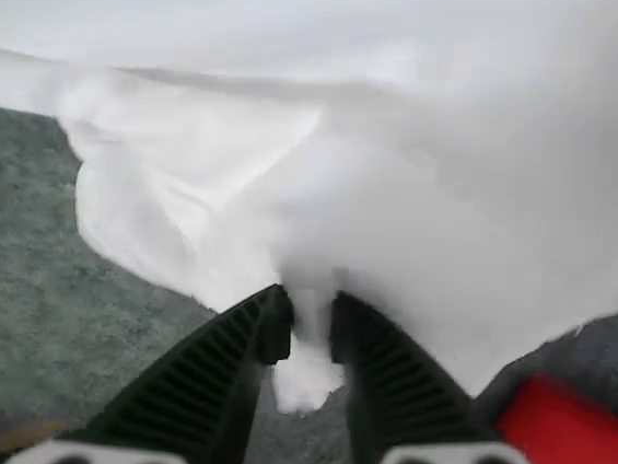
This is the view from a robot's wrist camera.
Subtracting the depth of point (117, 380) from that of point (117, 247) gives -0.043 meters.
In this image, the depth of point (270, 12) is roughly 0.138 meters.
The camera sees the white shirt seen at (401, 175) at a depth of 0.147 meters.
